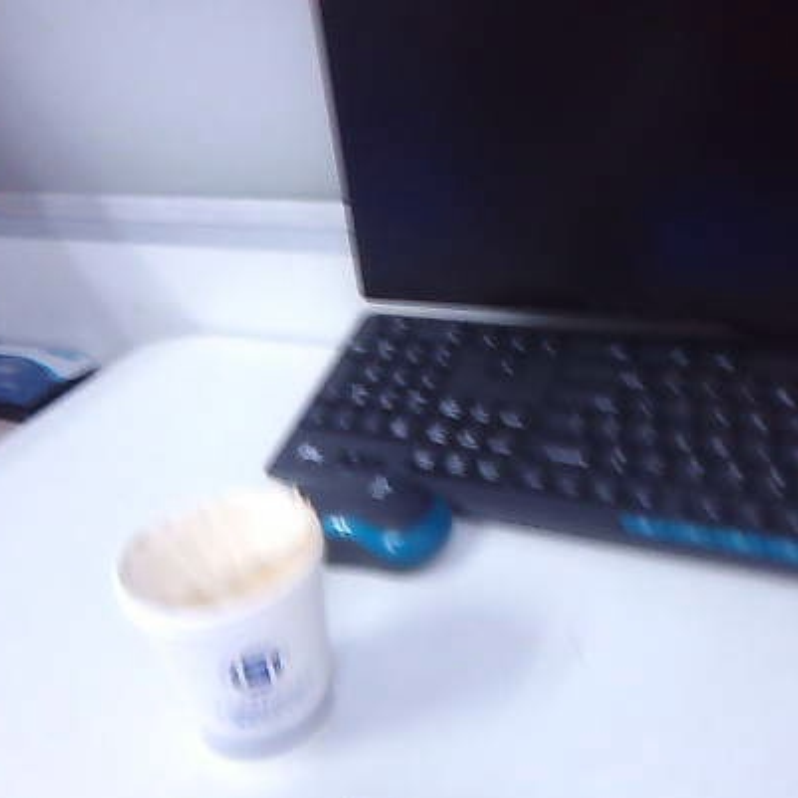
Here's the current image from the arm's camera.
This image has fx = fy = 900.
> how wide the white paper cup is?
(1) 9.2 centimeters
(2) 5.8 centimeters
2
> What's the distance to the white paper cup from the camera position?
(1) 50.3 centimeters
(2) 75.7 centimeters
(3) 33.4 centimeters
3
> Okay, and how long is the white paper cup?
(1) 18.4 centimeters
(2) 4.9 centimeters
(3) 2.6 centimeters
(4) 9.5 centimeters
4
